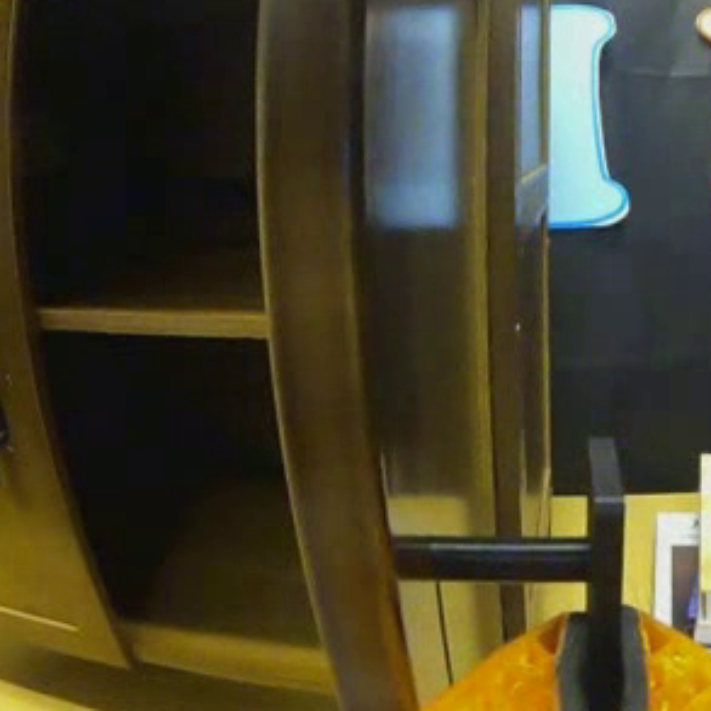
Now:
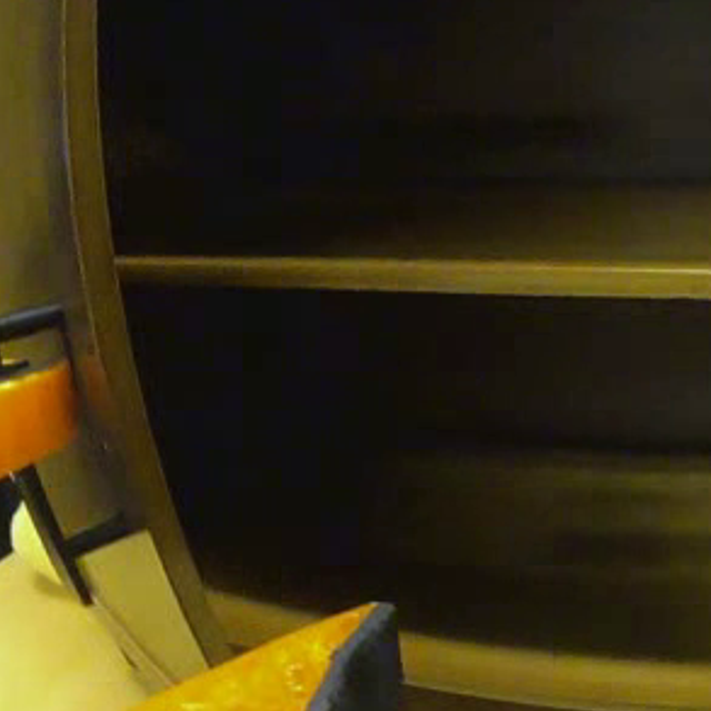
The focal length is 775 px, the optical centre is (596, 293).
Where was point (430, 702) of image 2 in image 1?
[154, 687]
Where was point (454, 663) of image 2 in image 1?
[149, 644]
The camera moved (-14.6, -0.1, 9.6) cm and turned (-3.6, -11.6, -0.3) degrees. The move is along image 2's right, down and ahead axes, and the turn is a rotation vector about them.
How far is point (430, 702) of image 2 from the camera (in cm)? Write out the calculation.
Match in image 1: (154, 687)
Lens distortion: too large to triangulate
Estimated depth ≈ 50.0 cm
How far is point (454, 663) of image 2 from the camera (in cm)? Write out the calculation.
Match in image 1: (149, 644)
Lens distortion: too large to triangulate
Estimated depth ≈ 43.4 cm
